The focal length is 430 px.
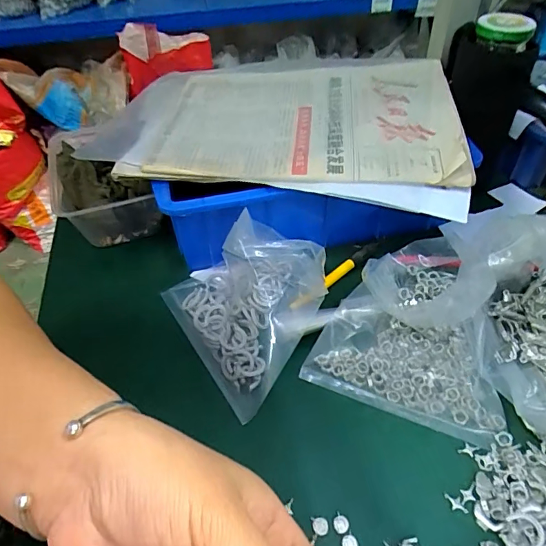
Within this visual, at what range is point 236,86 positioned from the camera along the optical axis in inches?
18.82

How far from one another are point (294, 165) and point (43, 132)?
1.675 m

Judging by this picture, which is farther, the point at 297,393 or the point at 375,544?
the point at 297,393

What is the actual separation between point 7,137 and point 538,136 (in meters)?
1.732

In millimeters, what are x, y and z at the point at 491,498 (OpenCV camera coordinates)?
(135, 139, 268)

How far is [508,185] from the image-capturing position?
495 mm

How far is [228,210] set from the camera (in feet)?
1.201

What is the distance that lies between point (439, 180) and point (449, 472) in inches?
8.32

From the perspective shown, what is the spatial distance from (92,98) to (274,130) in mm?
1651

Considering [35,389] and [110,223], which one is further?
[110,223]

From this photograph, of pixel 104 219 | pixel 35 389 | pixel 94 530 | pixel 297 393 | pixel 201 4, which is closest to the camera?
pixel 94 530

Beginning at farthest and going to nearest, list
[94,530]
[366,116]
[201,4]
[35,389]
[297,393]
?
1. [201,4]
2. [366,116]
3. [297,393]
4. [35,389]
5. [94,530]

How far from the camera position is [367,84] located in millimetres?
427

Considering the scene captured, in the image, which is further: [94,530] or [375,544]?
[375,544]

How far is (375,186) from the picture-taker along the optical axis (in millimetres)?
345

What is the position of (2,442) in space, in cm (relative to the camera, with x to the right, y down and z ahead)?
(-11.0, 6.9, 17.7)

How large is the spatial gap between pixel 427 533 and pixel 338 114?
0.329 meters

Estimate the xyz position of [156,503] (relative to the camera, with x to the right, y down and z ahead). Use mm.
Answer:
(-40, 80, 151)

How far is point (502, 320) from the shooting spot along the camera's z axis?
0.339 metres

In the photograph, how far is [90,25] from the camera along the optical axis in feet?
6.938

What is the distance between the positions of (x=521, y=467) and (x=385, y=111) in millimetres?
302

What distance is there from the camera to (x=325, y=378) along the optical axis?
33.2cm

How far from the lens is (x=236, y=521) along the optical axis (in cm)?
15.0
